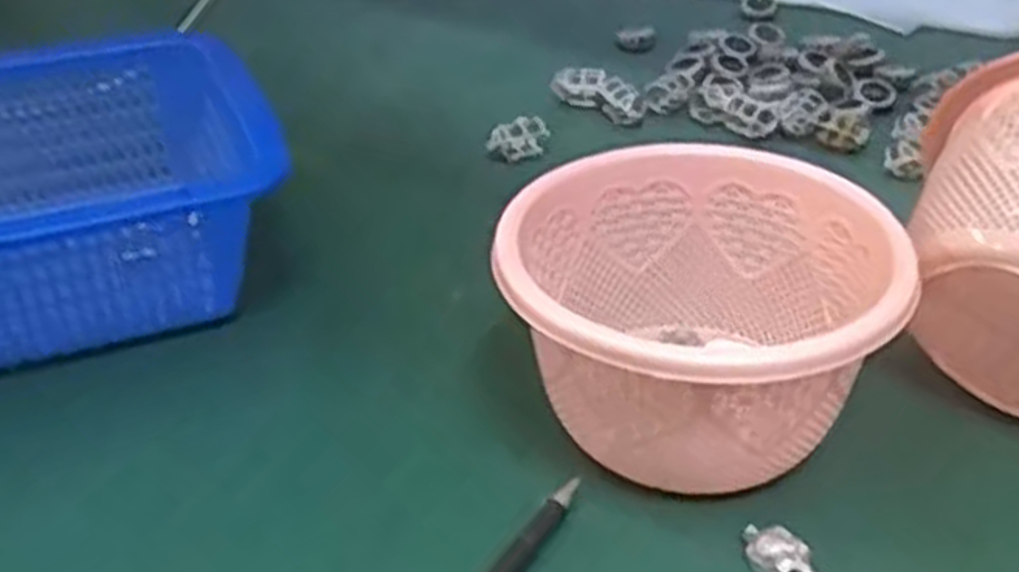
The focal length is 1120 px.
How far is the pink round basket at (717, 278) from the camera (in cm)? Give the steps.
Opposite edges: (496, 286), (921, 286)
Actual size: about 16.4 cm
Size in the image = 921 - 496 = 425 px
Depth = focal length * actual size / size in the image = 1120 * 16.4 / 425 = 43.2 cm
